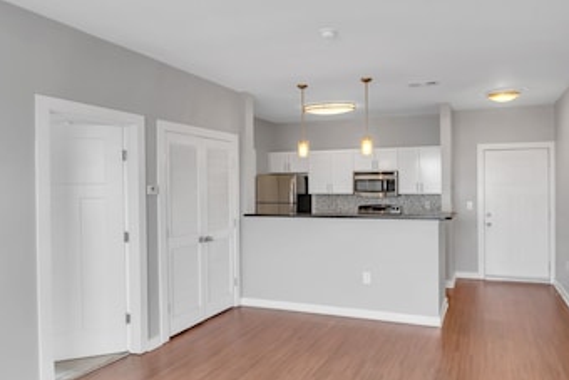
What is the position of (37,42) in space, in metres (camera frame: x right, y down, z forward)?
(-1.64, -0.98, 3.21)

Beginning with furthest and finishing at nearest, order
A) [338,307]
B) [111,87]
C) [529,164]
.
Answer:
[529,164], [338,307], [111,87]

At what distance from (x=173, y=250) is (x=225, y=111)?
176cm

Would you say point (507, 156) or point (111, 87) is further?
point (507, 156)

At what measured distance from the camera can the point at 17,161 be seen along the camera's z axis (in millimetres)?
3037

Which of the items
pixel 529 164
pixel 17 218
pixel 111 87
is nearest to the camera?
pixel 17 218

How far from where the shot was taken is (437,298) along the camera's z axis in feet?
14.8

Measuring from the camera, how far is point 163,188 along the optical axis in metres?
4.35

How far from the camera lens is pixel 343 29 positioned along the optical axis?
3.42m

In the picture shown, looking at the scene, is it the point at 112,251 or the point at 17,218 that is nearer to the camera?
the point at 17,218

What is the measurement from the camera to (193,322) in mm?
4759

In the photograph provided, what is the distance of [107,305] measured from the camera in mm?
4055

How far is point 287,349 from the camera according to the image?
402 centimetres

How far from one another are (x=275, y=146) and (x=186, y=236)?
3839mm

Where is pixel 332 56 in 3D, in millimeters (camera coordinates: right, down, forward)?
(440, -1192, 4100)

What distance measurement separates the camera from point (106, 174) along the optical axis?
4.04 metres

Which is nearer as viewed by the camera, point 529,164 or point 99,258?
point 99,258

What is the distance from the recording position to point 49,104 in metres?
3.25

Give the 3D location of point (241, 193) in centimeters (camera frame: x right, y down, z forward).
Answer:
(-50, 5, 561)

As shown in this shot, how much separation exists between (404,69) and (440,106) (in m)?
2.00

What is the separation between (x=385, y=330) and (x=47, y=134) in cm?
339

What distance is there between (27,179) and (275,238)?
9.34 ft

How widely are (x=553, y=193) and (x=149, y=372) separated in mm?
5761
